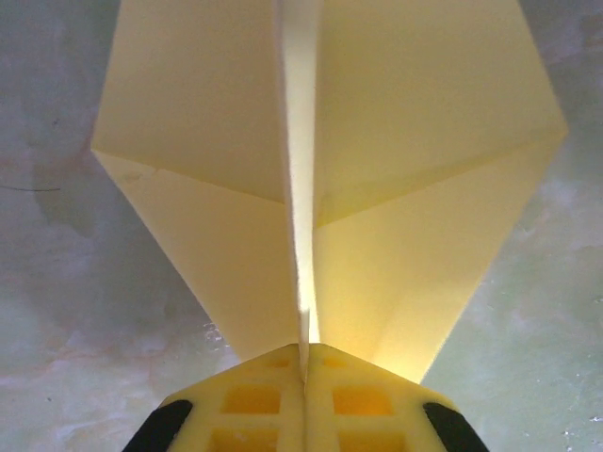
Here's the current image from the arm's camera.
**Question:** How far are the gripper fingertips from the pale yellow block at pixel x=222, y=237?
**Answer:** approx. 1.3 inches

**Question:** fingertips to the yellow paper at pixel x=332, y=162, forward component along the gripper's axis only?
**Answer:** approx. 0.6 inches

**Question:** For a straight-on approach to the yellow paper at pixel x=332, y=162, what lateral and vertical repositioning does the gripper need first?
**Answer:** right 0.2 inches, up 1.7 inches

